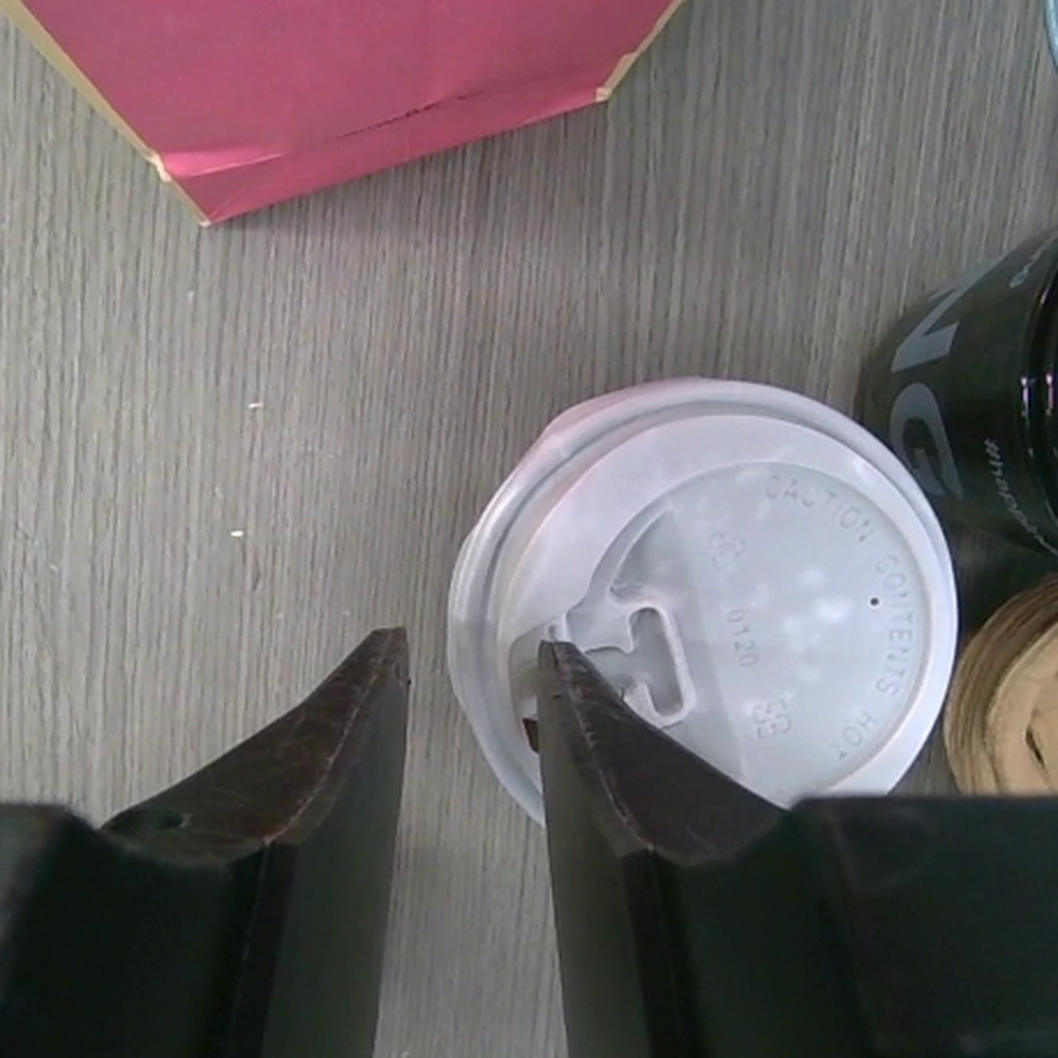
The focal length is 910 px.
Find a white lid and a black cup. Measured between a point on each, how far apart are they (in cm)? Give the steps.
White lid: pixel (740, 555), depth ≈ 15.0 cm
Black cup: pixel (1047, 391), depth ≈ 15.3 cm
Offset across the image ≈ 6.0 cm
Depth offset = 15.3 − 15.0 = 0.3 cm
Total distance = √(offset across the image² + depth offset²) = √(6.0² + 0.3²) = 6.0 cm
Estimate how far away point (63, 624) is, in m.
0.24
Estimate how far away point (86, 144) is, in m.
0.23
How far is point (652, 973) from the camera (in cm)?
5.7
